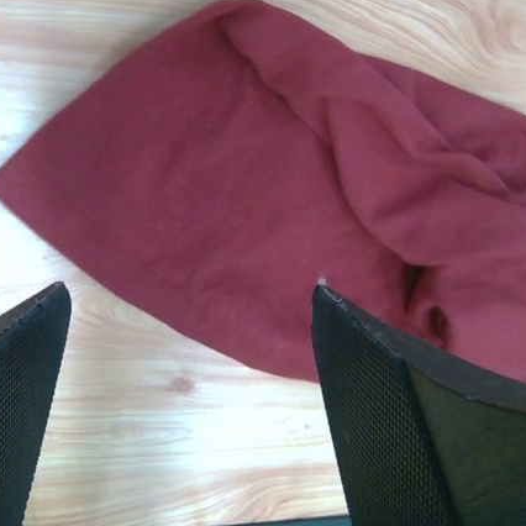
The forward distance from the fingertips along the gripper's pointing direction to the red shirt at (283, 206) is 12cm.
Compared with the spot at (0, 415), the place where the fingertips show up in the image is higher.
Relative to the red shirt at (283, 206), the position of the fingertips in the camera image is lower.
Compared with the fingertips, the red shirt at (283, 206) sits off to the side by 6cm to the right.
